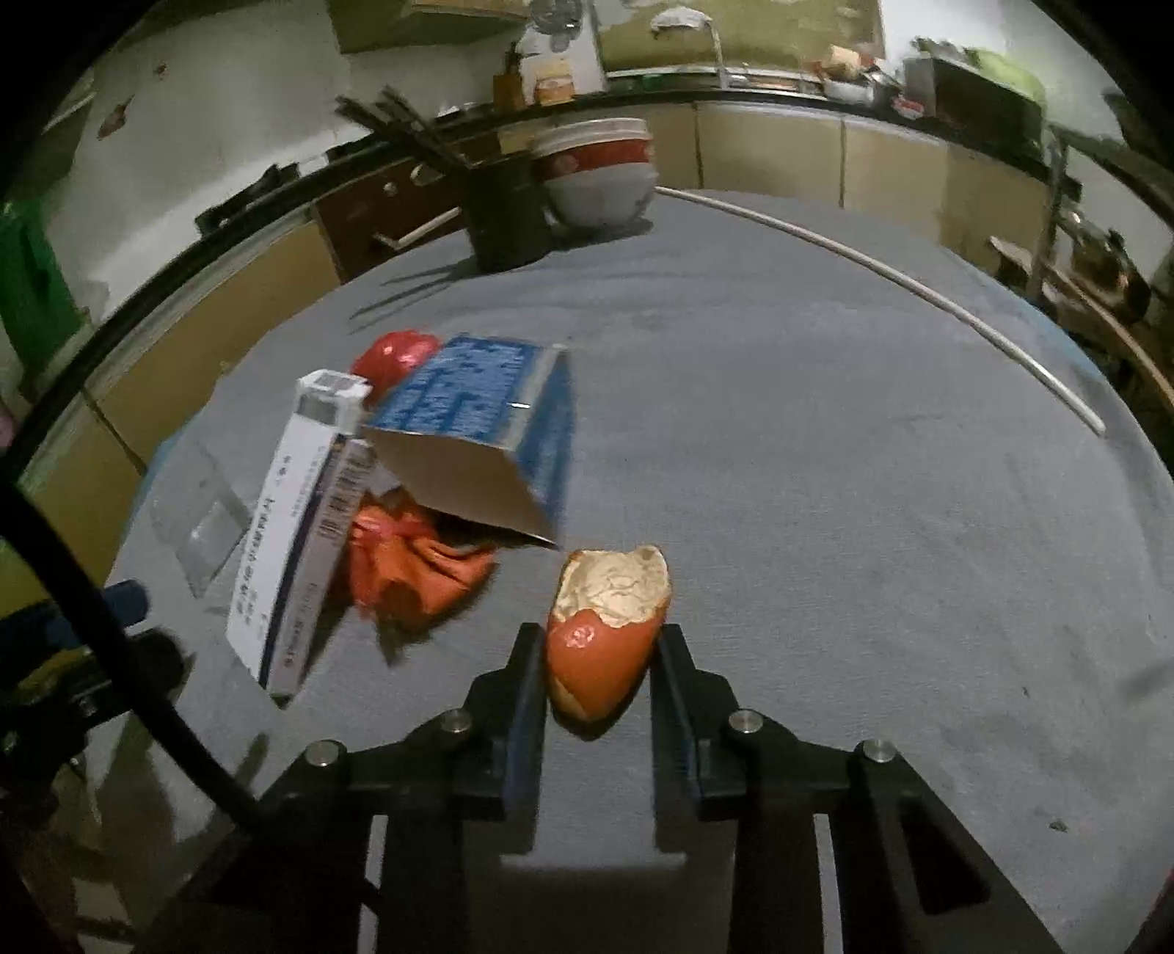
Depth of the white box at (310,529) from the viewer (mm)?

The white box at (310,529) sits about 133mm away.

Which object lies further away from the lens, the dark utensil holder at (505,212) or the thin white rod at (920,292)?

Looks like the dark utensil holder.

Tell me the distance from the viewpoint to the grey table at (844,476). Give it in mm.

The camera is 158mm from the grey table at (844,476).

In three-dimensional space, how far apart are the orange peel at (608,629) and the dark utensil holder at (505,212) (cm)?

The distance is about 35.7cm.

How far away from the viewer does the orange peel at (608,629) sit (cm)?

That's 10.5cm.

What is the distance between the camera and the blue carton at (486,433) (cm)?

Maybe 13.8cm.

